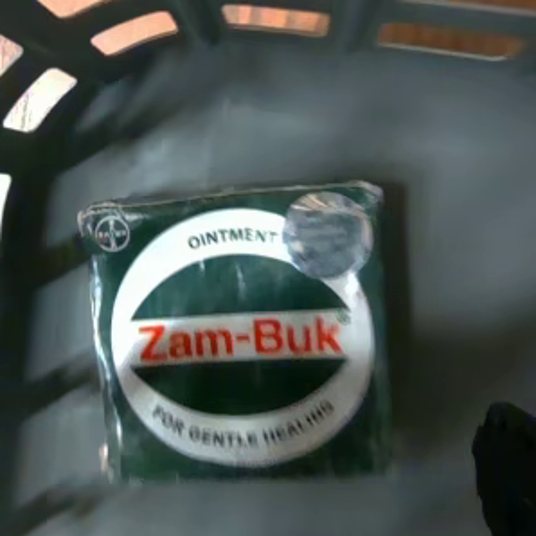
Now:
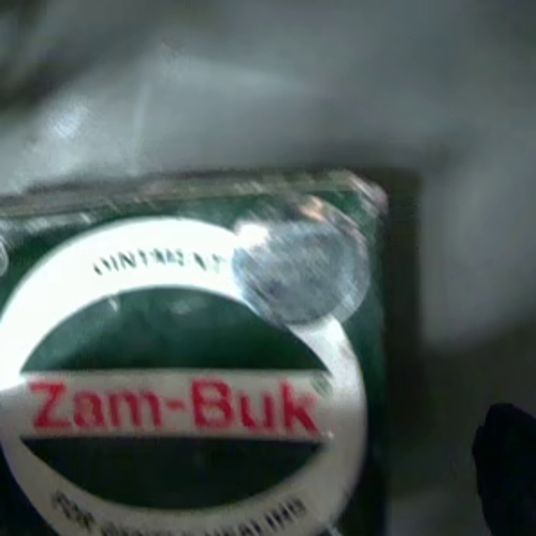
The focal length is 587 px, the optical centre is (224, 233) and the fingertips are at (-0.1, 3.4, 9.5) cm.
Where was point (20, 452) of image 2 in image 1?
[131, 378]
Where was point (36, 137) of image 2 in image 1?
[135, 162]
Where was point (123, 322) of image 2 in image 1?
[207, 280]
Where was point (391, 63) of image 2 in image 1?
[383, 110]
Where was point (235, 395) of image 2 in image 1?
[284, 329]
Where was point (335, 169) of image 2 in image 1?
[346, 181]
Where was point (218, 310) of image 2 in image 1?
[273, 269]
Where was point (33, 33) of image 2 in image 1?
[139, 91]
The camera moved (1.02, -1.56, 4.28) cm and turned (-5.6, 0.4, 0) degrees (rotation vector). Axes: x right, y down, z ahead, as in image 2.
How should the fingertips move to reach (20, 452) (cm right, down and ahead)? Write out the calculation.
Match in image 1: (131, 378)
Lens distortion: small
Corrected for the turn = (131, 378) rotated by (5.6, -0.4, 0) degrees = (129, 319)
Parallax in y = 319 − 452 = -133 px
Pixels from centre = 319 − 233 = 86 px
Depth = (focal length × move down − pixels from centre × move ahead) / parallax = (587 × (-1.56) − 86 × 4.28) / (-133) = (-915.72 − 368.08) / (-133) = -1283.8 / (-133) = 9.7 cm
Right of the camera = (x − centre x) × depth / focal length = (20 − 224) × 9.7 / 587 = -3.4 cm
Down from the camera = (y − centre y) × depth / focal length = (452 − 233) × 9.7 / 587 = 3.6 cm
Offset = (right, down, depth) − fingertips = (-3.4, 3.6, 9.7) − (-0.1, 3.4, 9.5) = (-3.3, 0.2, 0.2) cm
Is that point where the fingertips would close? maybe
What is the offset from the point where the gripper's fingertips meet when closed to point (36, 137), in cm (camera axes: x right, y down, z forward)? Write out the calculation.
Match in image 1: (135, 162)
Lens distortion: small
Corrected for the turn = (135, 162) rotated by (5.6, -0.4, 0) degrees = (129, 103)
Parallax in x = 129 − 36 = 93 px
Pixels from centre = 129 − 224 = -95 px
Depth = (focal length × move right − pixels from centre × move ahead) / parallax = (587 × 1.02 − (-95) × 4.28) / 93 = (598.74 − (-406.6)) / 93 = 1005.34 / 93 = 10.8 cm
Right of the camera = (x − centre x) × depth / focal length = (36 − 224) × 10.8 / 587 = -3.5 cm
Down from the camera = (y − centre y) × depth / focal length = (137 − 233) × 10.8 / 587 = -1.8 cm
Offset = (right, down, depth) − fingertips = (-3.5, -1.8, 10.8) − (-0.1, 3.4, 9.5) = (-3.4, -5.2, 1.3) cm
Is that point where the fingertips would close? no
